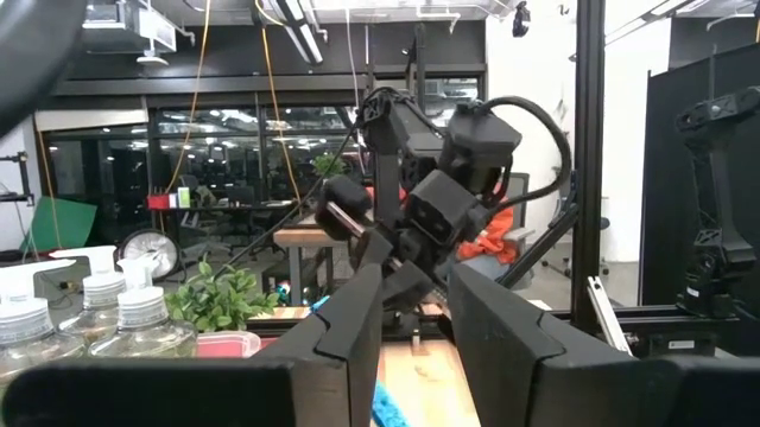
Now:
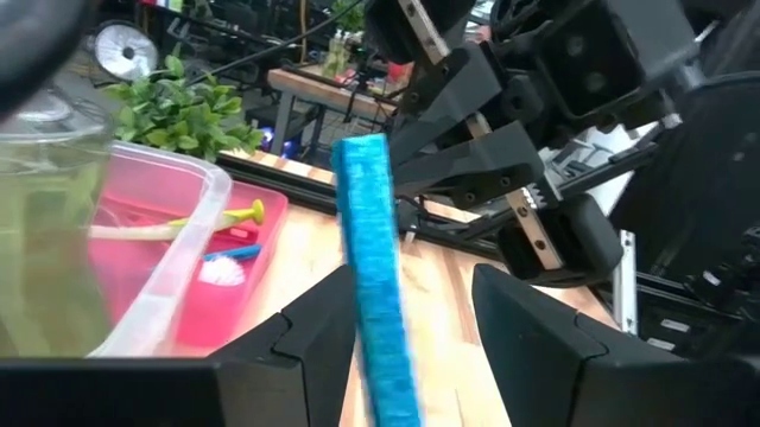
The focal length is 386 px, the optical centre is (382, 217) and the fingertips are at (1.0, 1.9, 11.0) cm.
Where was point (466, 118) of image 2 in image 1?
[383, 263]
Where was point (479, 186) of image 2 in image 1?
[406, 296]
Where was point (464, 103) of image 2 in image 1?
[376, 259]
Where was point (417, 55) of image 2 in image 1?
[350, 237]
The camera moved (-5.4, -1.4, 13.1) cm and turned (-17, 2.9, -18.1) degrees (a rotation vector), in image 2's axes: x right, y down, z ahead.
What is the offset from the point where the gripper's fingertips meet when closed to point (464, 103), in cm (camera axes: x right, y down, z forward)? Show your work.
Same point in image 1: (376, 259)
Lens distortion: small
Corrected for the turn = (376, 259) rotated by (17, -2.9, 18.1) degrees = (362, 138)
Disparity in x = 362 - 464 = -102 px
Pixels from centre = 362 - 382 = -20 px
Depth = (focal length · move right - pixels from centre · move ahead) / disparity = (386 · (-5.4) - (-20) · 13.1) / (-102) = (-2084.4 - (-262)) / (-102) = -1822.4 / (-102) = 17.9 cm
Right of the camera = (x - centre x) · depth / focal length = (464 - 382) · 17.9 / 386 = 3.8 cm
Down from the camera = (y - centre y) · depth / focal length = (103 - 217) · 17.9 / 386 = -5.3 cm
From the fingertips = (right, down, depth) - fingertips = (3.8, -5.3, 17.9) - (1.0, 1.9, 11.0) = (2.8, -7.2, 6.9) cm
Would closing now pinch that exact spot? no
